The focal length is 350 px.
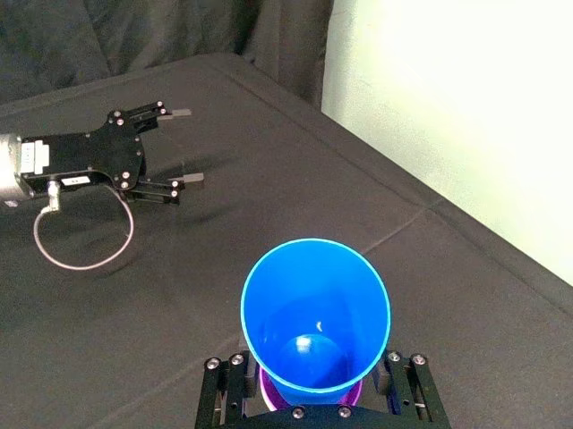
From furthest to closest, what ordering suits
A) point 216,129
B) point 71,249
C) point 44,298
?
point 216,129 > point 71,249 > point 44,298

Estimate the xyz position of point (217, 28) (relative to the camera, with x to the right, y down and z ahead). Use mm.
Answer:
(-152, -403, 733)

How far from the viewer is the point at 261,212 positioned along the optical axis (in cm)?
44.3

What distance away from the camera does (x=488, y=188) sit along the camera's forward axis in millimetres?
701

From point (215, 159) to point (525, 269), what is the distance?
41.6 centimetres

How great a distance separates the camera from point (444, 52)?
25.95 inches

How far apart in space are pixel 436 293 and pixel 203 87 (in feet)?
1.78

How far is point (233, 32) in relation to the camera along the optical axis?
0.76 meters

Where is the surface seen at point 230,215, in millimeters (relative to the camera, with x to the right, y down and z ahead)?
(-73, -5, 438)

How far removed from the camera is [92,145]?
0.32m

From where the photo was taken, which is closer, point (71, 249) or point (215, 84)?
point (71, 249)

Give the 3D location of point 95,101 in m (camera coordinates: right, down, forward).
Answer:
(-0.346, -0.212, 0.623)

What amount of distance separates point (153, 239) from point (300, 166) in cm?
22.3

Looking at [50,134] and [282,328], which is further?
[50,134]

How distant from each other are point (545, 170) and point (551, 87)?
13.8cm

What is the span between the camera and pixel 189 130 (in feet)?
1.84

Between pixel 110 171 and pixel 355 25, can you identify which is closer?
pixel 110 171

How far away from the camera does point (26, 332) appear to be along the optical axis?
0.33 m

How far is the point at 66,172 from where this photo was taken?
0.987 feet

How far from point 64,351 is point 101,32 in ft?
1.87

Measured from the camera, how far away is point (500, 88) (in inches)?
23.76

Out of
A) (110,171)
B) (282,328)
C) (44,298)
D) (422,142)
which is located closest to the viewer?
(282,328)

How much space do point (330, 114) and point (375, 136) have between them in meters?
0.18
